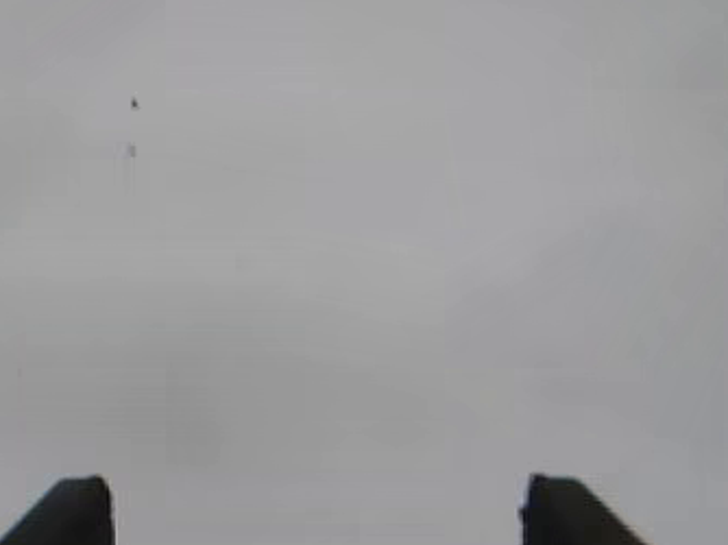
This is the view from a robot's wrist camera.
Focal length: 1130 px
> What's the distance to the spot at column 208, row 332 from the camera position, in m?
0.353 meters
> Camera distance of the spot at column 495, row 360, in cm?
35.2 centimeters
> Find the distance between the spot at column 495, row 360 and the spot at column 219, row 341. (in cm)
8.7 centimeters
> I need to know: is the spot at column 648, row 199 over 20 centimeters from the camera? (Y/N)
Y
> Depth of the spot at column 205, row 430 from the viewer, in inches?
13.3 inches
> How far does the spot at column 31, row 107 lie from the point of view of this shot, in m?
0.389 meters
